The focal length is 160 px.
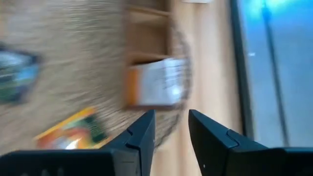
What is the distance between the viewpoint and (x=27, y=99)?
21.6cm

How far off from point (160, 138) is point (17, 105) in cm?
20.7

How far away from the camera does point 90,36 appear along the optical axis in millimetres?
259

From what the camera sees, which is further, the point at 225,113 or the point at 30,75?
the point at 225,113

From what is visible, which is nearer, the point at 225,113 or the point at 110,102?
the point at 110,102

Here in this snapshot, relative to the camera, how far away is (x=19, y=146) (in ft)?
0.67

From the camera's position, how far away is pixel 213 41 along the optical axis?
1.114 ft

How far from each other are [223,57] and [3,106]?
14.64 inches

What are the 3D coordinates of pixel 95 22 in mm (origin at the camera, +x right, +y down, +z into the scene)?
(-107, -110, 265)

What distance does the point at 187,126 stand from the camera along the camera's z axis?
282 millimetres

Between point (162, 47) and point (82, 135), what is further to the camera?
point (162, 47)

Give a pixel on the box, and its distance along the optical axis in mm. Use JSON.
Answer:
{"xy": [146, 34], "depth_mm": 278}

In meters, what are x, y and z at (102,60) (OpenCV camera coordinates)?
(-0.091, -0.045, 0.257)

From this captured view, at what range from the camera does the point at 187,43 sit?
1.041 feet

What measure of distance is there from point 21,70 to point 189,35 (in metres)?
0.28

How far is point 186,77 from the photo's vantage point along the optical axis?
0.976ft

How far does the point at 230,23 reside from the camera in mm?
364

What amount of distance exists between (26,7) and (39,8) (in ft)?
0.06
